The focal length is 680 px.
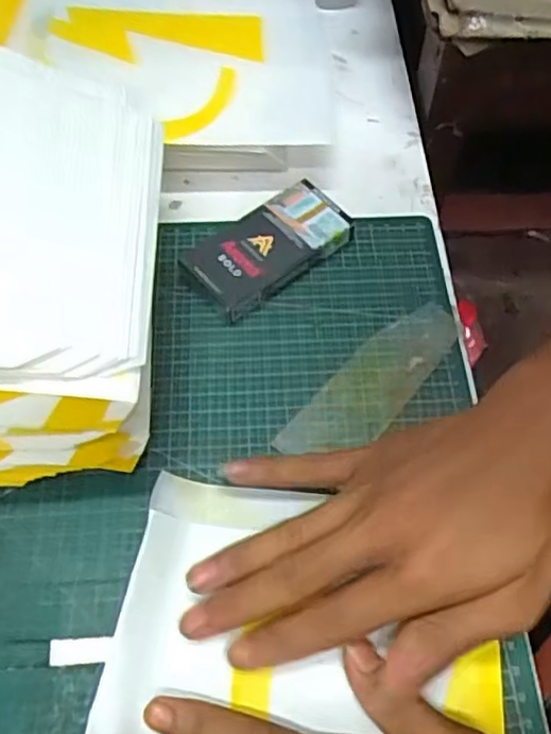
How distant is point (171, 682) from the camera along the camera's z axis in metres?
0.300

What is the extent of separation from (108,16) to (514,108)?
11.12 inches

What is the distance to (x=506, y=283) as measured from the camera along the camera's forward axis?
3.863ft

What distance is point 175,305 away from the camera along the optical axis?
1.290 feet

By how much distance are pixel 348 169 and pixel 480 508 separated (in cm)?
26.1

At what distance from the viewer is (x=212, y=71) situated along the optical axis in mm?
429

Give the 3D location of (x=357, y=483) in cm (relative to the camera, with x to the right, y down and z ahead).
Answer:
(3.6, 5.1, 30.5)

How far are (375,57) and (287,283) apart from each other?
0.754ft

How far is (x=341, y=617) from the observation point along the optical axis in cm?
28.2

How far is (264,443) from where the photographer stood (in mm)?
352

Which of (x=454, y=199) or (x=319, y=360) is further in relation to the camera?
(x=454, y=199)

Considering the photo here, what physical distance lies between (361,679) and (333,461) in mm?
90

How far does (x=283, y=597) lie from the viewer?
11.51 inches

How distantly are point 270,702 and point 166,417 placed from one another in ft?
0.460

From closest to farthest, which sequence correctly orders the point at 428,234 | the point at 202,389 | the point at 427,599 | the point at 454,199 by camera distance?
the point at 427,599, the point at 202,389, the point at 428,234, the point at 454,199

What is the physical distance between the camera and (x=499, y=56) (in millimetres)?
395

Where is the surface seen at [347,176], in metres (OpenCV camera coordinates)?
(0.048, -0.127, 0.446)

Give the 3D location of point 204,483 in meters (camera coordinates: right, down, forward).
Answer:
(-0.034, 0.057, 0.339)

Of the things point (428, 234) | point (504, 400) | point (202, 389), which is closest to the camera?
point (504, 400)

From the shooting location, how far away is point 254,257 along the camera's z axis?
38.9cm

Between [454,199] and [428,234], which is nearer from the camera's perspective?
[428,234]

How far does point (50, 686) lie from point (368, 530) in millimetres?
149

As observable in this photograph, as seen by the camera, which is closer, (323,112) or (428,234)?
(428,234)
